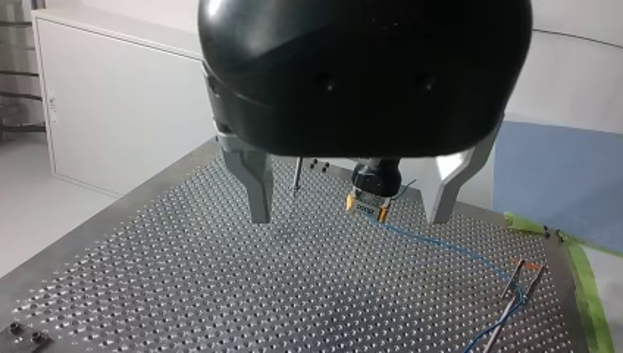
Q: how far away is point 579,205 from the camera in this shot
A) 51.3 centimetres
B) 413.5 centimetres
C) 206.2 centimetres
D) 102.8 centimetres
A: D
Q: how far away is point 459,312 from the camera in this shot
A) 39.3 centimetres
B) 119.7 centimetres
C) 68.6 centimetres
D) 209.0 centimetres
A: C
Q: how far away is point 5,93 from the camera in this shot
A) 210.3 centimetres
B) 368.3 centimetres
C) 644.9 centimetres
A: A
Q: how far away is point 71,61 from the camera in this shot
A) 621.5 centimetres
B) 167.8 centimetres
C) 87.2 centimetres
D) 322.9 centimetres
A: B
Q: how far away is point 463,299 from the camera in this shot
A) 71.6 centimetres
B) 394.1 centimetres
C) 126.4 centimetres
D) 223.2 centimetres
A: A
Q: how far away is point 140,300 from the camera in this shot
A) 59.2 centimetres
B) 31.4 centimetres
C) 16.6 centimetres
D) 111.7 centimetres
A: A
